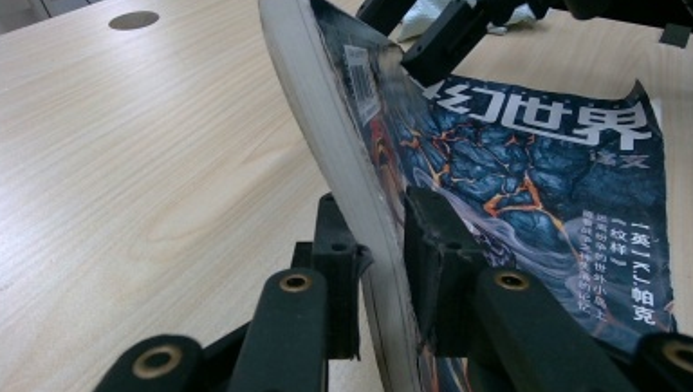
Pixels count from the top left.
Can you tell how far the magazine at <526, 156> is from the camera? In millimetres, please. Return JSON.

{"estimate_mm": 237}

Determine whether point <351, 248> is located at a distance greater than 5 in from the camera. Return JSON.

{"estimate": false}

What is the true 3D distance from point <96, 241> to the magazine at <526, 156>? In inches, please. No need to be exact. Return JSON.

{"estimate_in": 10}

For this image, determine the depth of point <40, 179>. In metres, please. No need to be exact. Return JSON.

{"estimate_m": 0.23}

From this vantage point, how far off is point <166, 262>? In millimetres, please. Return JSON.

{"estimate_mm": 190}

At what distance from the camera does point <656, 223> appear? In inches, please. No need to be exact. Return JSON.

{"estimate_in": 8}

